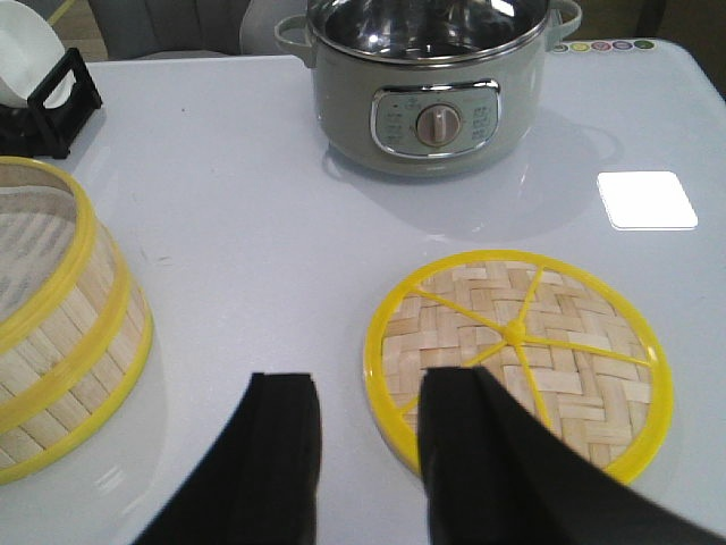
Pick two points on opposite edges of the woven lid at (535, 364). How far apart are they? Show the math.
Physical size: about 21.8 cm
Edge pixels: (365, 355), (669, 372)
Size in pixels = sqrt((669 - 365)^2 + (372 - 355)^2) = 304 px
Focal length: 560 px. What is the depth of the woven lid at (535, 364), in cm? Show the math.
Depth = focal length * physical size / size in pixels = 560 * 21.8 / 304 = 40.2 cm
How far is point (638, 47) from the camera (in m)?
0.753
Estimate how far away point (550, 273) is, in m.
0.468
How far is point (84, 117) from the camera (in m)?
0.703
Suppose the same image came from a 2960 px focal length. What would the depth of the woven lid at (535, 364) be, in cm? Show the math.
Depth = focal length * physical size / size in pixels = 2960 * 21.8 / 304 = 212.3 cm
